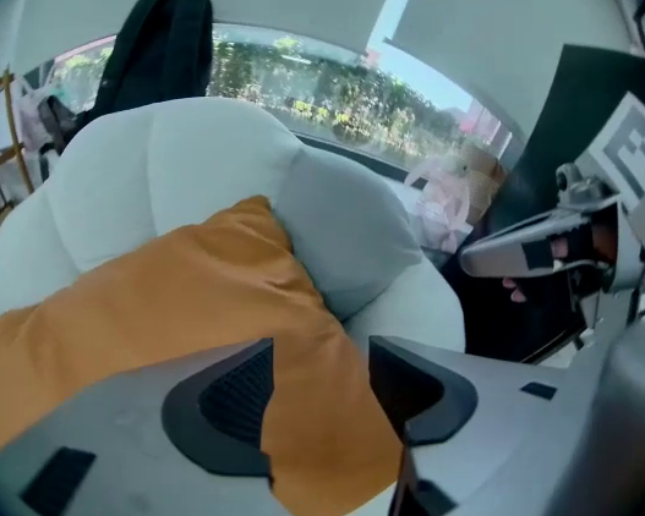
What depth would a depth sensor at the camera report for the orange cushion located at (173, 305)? 13.4 centimeters
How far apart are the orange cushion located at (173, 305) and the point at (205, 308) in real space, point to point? 3.1 centimeters
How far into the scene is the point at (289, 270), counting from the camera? 18.9 centimeters
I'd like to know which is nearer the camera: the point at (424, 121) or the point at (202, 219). the point at (202, 219)
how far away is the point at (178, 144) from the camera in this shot 19.8 centimeters
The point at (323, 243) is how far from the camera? 24.2 centimeters
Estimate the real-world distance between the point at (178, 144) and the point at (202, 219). 11.8 centimeters
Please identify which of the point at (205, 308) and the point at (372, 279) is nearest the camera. the point at (205, 308)
